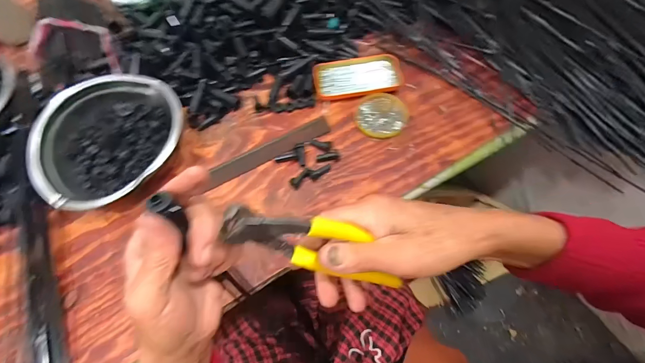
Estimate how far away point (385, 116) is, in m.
0.512
